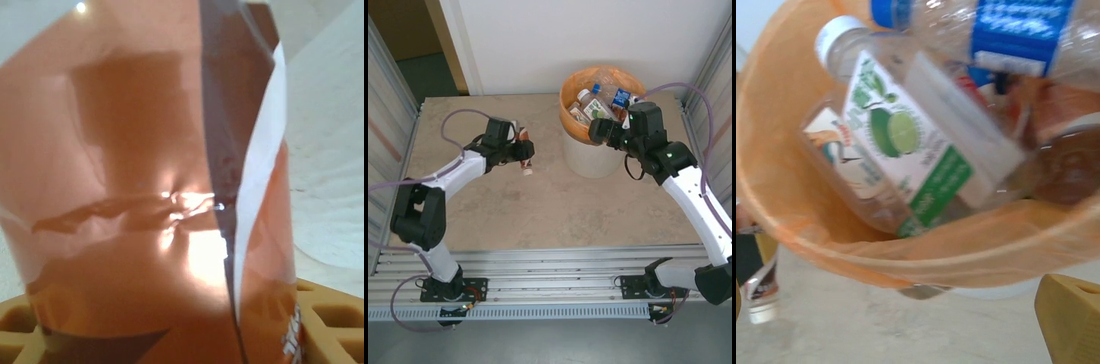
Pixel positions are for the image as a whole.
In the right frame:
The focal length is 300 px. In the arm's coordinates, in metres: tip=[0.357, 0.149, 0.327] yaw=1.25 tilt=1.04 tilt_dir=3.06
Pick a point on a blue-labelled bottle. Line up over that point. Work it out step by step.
Blue-labelled bottle: pixel (1008, 31)
Spot straight below the gripper: (990, 335)
Error right in the image ~ 0.057 m
Error up in the image ~ 0.116 m
Image right, in the arm's axes = (cos(yaw), sin(yaw)) = (cos(1.25), sin(1.25)) = (0.315, 0.949)
Image up, in the arm's axes = (-sin(yaw), cos(yaw)) = (-0.949, 0.315)
Move = error right * image right + error up * image up = 0.057 * (0.315, 0.949) + 0.116 * (-0.949, 0.315) = (-0.092, 0.091) m
Goal = tip + move = (0.357, 0.149) + (-0.092, 0.091) = (0.265, 0.240) m
Distance to move = sqrt((-0.092)**2 + 0.091**2) = 0.129 m
Lined up to begin with (within 0.02 m)? 0.129 >= 0.02, so no
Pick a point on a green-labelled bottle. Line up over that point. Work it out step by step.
Green-labelled bottle: pixel (902, 159)
Spot straight below the gripper: (990, 335)
Error right in the image ~ -0.008 m
Error up in the image ~ 0.075 m
Image right, in the arm's axes = (cos(yaw), sin(yaw)) = (cos(1.25), sin(1.25)) = (0.315, 0.949)
Image up, in the arm's axes = (-sin(yaw), cos(yaw)) = (-0.949, 0.315)
Move = error right * image right + error up * image up = -0.008 * (0.315, 0.949) + 0.075 * (-0.949, 0.315) = (-0.074, 0.016) m
Goal = tip + move = (0.357, 0.149) + (-0.074, 0.016) = (0.283, 0.165) m
Distance to move = sqrt((-0.074)**2 + 0.016**2) = 0.076 m
Lined up to begin with (within 0.02 m)? 0.076 >= 0.02, so no
